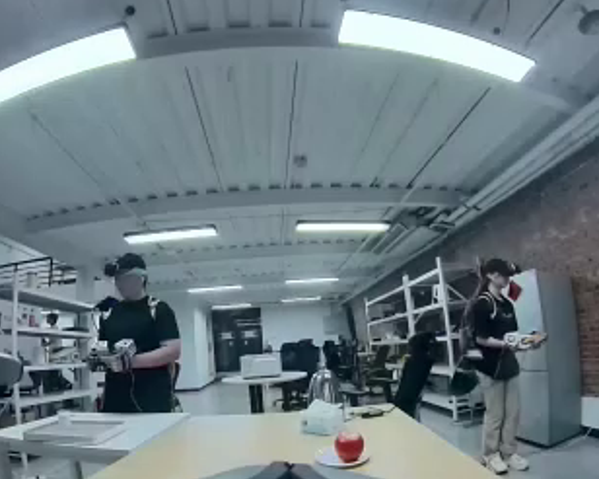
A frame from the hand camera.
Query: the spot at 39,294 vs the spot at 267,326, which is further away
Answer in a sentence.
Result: Of the spot at 39,294 and the spot at 267,326, the more distant from the viewpoint is the spot at 267,326.
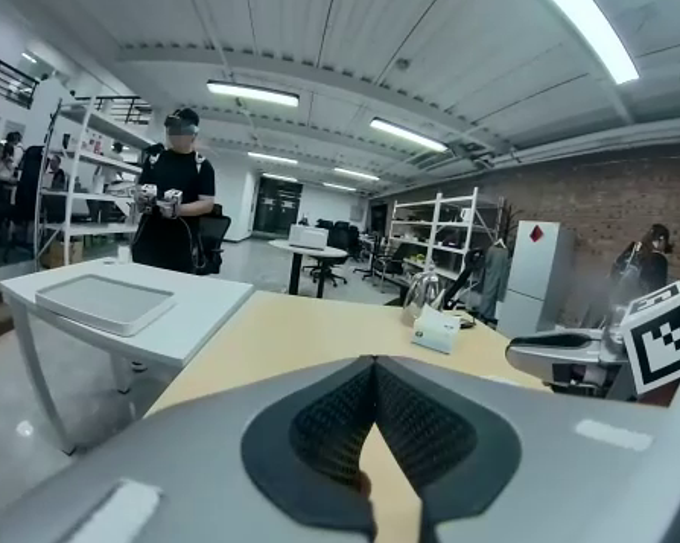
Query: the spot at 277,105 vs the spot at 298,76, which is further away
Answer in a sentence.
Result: Of the spot at 277,105 and the spot at 298,76, the more distant from the viewpoint is the spot at 277,105.
